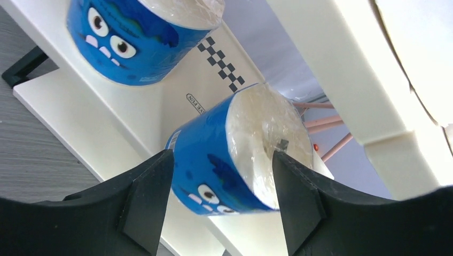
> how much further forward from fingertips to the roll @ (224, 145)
About 1.4cm
